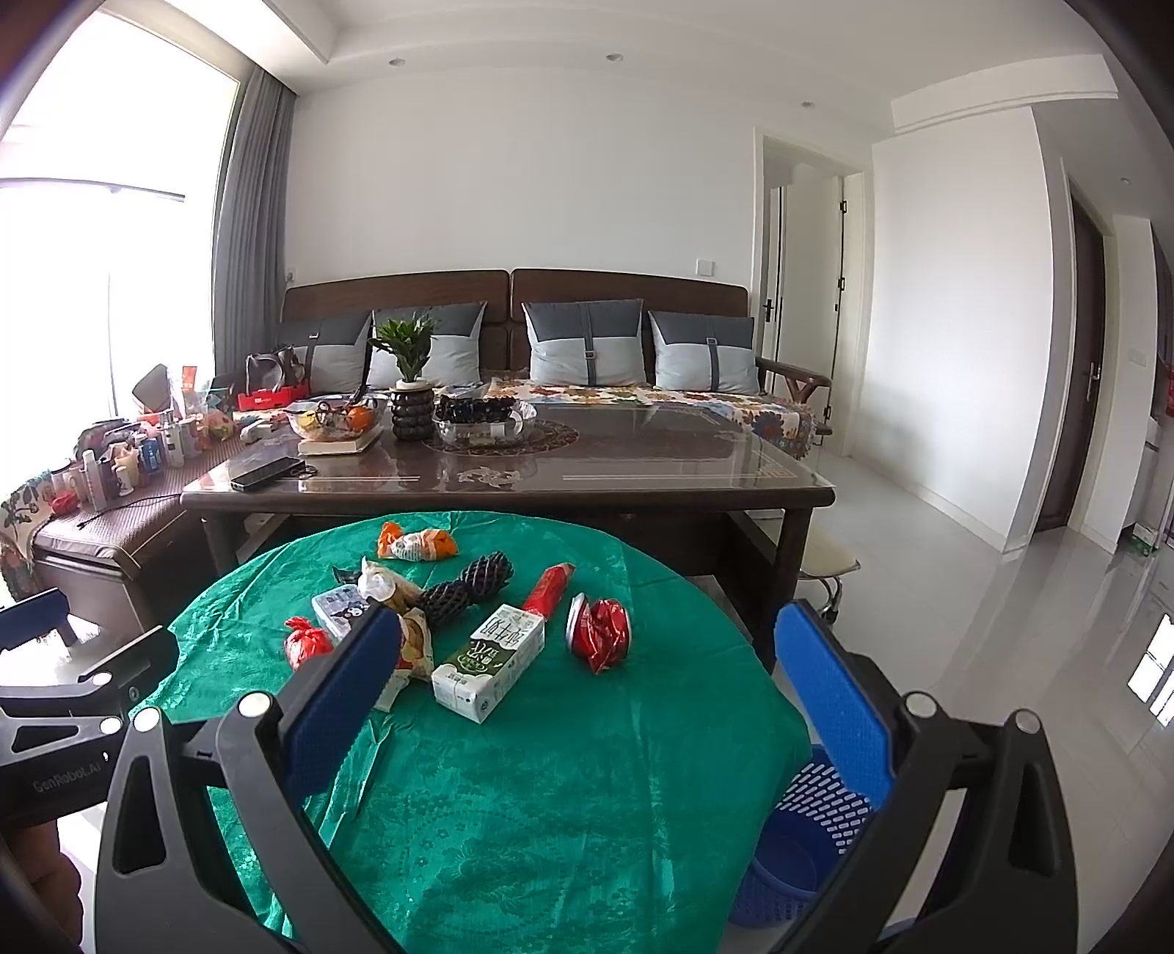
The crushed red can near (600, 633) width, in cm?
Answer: Looks like 5.9 cm.
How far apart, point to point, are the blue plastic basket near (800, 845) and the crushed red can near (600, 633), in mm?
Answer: I get 268 mm.
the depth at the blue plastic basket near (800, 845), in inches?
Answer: It's 9.8 in away.
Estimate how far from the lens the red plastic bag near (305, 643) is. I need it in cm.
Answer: Estimated at 34.8 cm.
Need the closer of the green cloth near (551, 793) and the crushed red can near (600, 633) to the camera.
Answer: That would be the green cloth.
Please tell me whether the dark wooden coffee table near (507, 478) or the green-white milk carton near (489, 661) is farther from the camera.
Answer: The more distant is the dark wooden coffee table.
